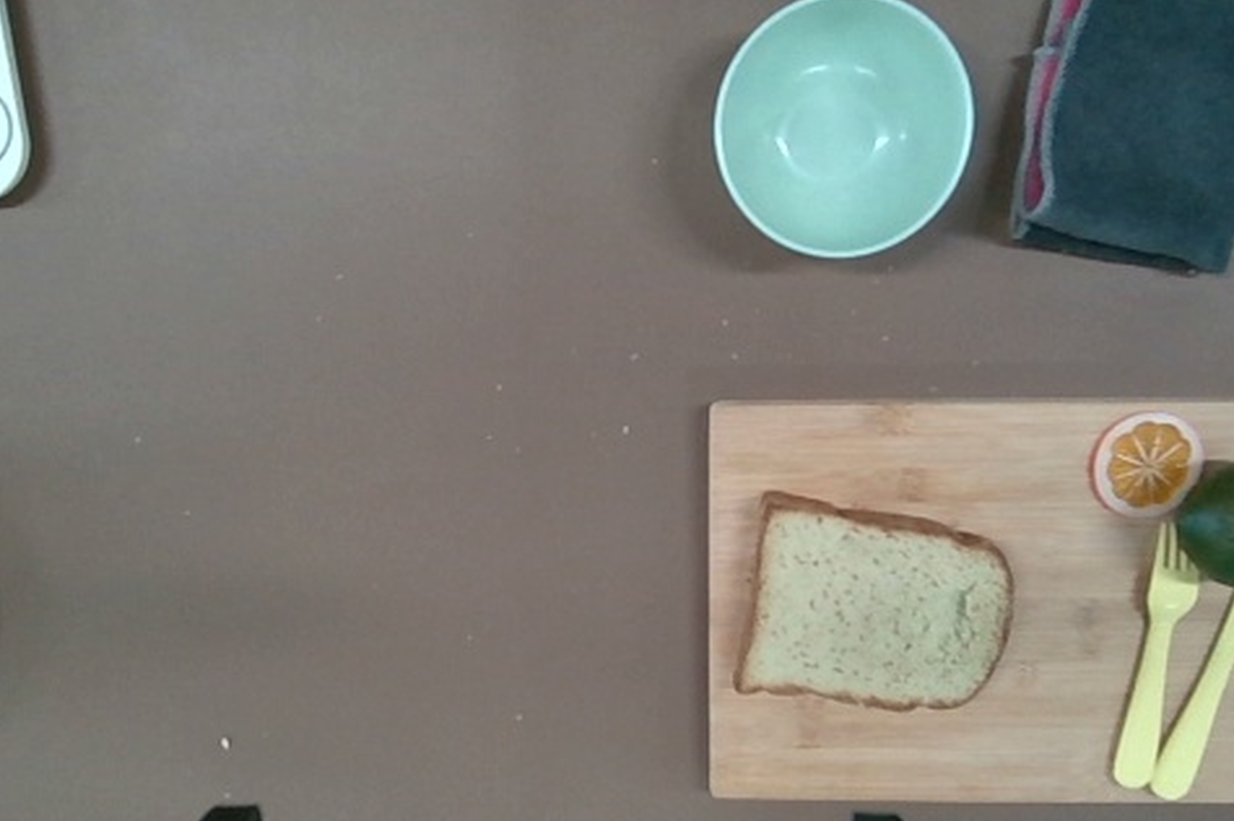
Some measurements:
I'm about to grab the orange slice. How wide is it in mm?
~56 mm
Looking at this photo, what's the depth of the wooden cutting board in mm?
~541 mm
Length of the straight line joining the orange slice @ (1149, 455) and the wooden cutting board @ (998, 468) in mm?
~77 mm
